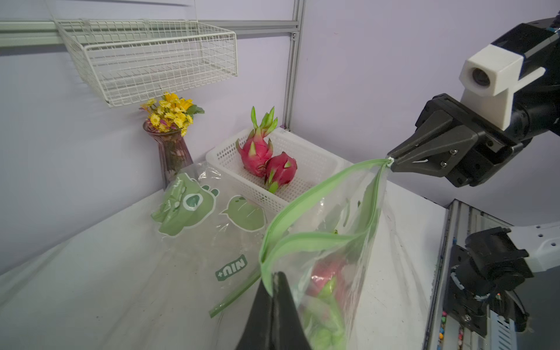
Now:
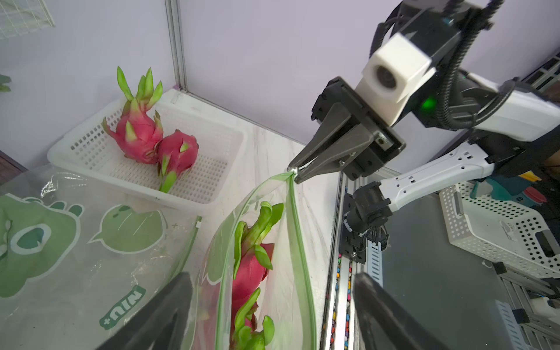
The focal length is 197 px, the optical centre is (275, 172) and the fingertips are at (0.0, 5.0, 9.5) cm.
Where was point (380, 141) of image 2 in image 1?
[488, 143]
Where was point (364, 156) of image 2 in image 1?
[470, 159]
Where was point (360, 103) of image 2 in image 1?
[465, 111]
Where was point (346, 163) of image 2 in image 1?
[449, 166]
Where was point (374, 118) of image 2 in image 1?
[483, 124]
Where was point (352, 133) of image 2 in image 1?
[453, 132]
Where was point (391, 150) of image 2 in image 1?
[503, 150]
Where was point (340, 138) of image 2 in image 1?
[440, 135]
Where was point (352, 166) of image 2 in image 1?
[456, 171]
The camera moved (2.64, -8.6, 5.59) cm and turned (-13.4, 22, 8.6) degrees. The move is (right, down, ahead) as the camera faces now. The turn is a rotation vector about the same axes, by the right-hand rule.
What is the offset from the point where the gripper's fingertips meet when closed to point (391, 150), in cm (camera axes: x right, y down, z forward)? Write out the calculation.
In image 1: (503, 150)
Lens distortion: small
Corrected for the turn = (503, 150) rotated by (13.4, -22, -8.6) degrees = (377, 92)
Shift in y = 92 − 150 = -58 px
Pixels from centre = 92 − 172 = -80 px
Depth = (focal length × move down − pixels from centre × move ahead) / shift = (197 × (-8.6) − (-80) × 5.59) / (-58) = (-1694.2 − (-447.2)) / (-58) = -1247 / (-58) = 21.5 cm
Right of the camera = (x − centre x) × depth / focal length = (391 − 275) × 21.5 / 197 = 12.7 cm
Down from the camera = (y − centre y) × depth / focal length = (150 − 172) × 21.5 / 197 = -2.4 cm
Offset = (right, down, depth) − fingertips = (12.7, -2.4, 21.5) − (0.0, 5.0, 9.5) = (12.7, -7.4, 12.0) cm
Would the fingertips close on that exact spot? no
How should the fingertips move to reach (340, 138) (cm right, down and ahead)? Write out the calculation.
In image 1: (440, 135)
Lens distortion: small
Corrected for the turn = (440, 135) rotated by (13.4, -22, -8.6) degrees = (337, 80)
Shift in y = 80 − 138 = -58 px
Pixels from centre = 80 − 172 = -92 px
Depth = (focal length × move down − pixels from centre × move ahead) / shift = (197 × (-8.6) − (-92) × 5.59) / (-58) = (-1694.2 − (-514.28)) / (-58) = -1179.92 / (-58) = 20.3 cm
Right of the camera = (x − centre x) × depth / focal length = (340 − 275) × 20.3 / 197 = 6.7 cm
Down from the camera = (y − centre y) × depth / focal length = (138 − 172) × 20.3 / 197 = -3.5 cm
Offset = (right, down, depth) − fingertips = (6.7, -3.5, 20.3) − (0.0, 5.0, 9.5) = (6.7, -8.5, 10.8) cm
Would the fingertips close on that exact spot? no
